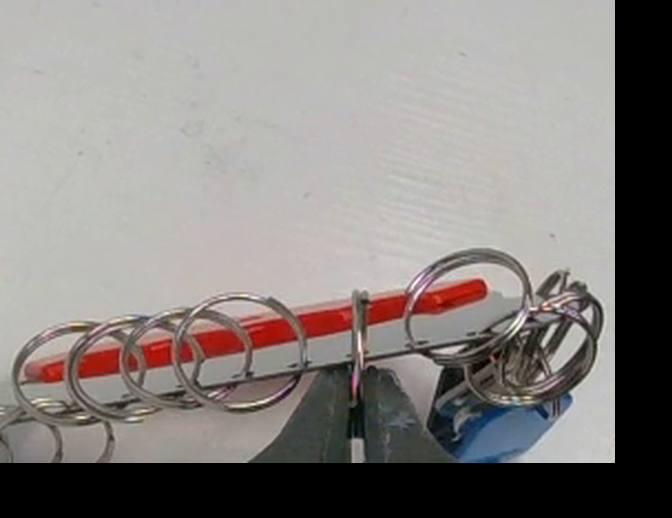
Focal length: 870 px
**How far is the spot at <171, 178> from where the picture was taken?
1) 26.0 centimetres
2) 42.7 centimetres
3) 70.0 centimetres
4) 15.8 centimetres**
1

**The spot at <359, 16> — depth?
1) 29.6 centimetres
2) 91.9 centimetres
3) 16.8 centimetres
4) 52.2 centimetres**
1

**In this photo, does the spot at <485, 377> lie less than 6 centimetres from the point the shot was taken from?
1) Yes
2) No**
2

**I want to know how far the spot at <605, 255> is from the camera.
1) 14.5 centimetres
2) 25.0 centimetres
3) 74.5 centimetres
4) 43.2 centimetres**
2

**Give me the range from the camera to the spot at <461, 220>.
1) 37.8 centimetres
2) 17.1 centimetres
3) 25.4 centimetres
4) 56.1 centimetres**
3

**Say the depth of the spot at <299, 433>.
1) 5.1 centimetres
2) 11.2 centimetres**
2

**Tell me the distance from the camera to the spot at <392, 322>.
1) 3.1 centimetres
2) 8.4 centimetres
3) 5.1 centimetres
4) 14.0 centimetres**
4

